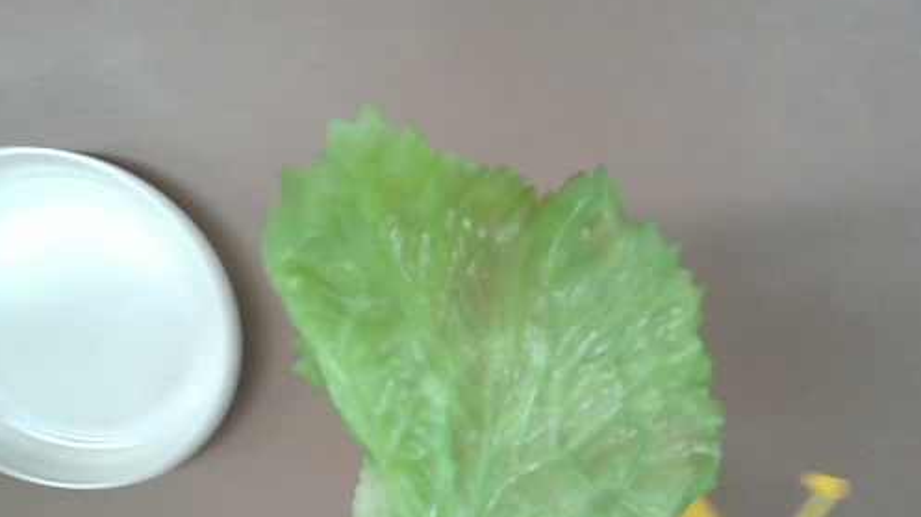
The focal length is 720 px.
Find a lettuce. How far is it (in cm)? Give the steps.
Location: (499, 336)
Edges: (365, 458), (708, 376)
Apparent size = √((708 - 365)² + (458 - 376)²) = 353 px
Actual size ≈ 6.9 cm
Distance from the camera = focal length · actual size / apparent size = 720 · 6.9 / 353 = 14.1 cm
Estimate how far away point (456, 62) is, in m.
0.39
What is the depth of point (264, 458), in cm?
45.9
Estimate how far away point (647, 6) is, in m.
0.39
